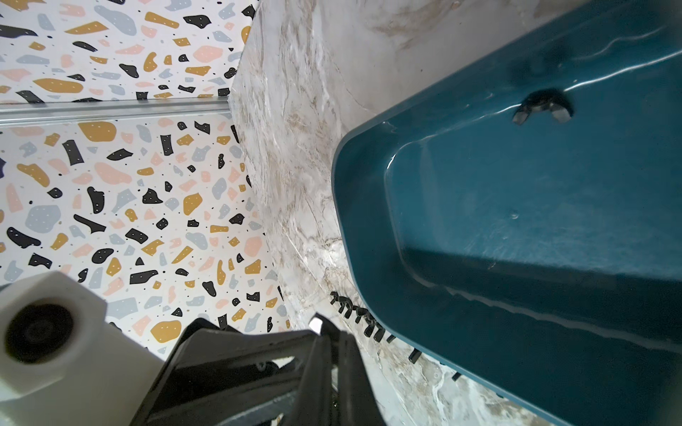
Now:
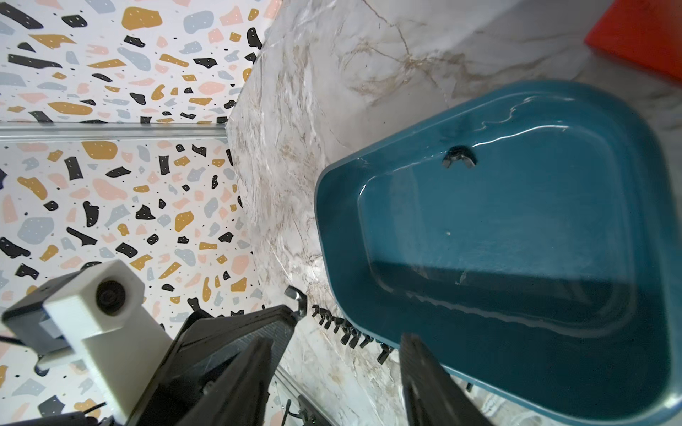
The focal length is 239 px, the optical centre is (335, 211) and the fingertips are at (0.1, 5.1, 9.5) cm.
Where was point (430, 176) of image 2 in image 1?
[490, 138]
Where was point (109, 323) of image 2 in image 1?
[35, 378]
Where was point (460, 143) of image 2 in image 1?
[548, 85]
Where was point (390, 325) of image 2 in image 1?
[427, 329]
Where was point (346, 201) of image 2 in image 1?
[370, 177]
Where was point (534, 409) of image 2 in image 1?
out of view
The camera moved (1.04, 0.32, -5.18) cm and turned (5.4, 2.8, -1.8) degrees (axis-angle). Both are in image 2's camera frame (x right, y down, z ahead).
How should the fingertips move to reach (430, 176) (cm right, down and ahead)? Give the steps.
Same point in image 1: (490, 138)
Lens distortion: small
With the camera's turn undone = (490, 138) rotated by (-5.4, -2.8, 1.8) degrees = (472, 168)
Shift in x = 472 − 430 = 42 px
Pixels from centre = 472 − 335 = 137 px
Depth = (focal length × move right − pixels from centre × move ahead) / shift = (239 × 1.04 − 137 × (-5.18)) / 42 = (248.56 − (-709.66)) / 42 = 958.22 / 42 = 22.8 cm
Right of the camera ≈ 9.0 cm
Down from the camera ≈ -3.1 cm
Offset = (right, down, depth) − fingertips = (9.0, -3.1, 22.8) − (0.1, 5.1, 9.5) = (8.9, -8.2, 13.3) cm
If I closed now, would that point be between the fingertips? no
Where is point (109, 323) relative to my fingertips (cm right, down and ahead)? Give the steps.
Same point in image 1: (35, 378)
Lens distortion: small
With the camera's turn undone = (35, 378) rotated by (-5.4, -2.8, 1.8) degrees = (-29, 416)
Shift in x = -29 − 109 = -138 px
Pixels from centre = -29 − 335 = -364 px
Depth = (focal length × move right − pixels from centre × move ahead) / shift = (239 × 1.04 − (-364) × (-5.18)) / (-138) = (248.56 − 1885.52) / (-138) = -1636.96 / (-138) = 11.9 cm
Right of the camera ≈ -11.3 cm
Down from the camera ≈ 5.2 cm
Offset = (right, down, depth) − fingertips = (-11.3, 5.2, 11.9) − (0.1, 5.1, 9.5) = (-11.4, 0.1, 2.4) cm
If I closed now, would that point be between the fingertips? no
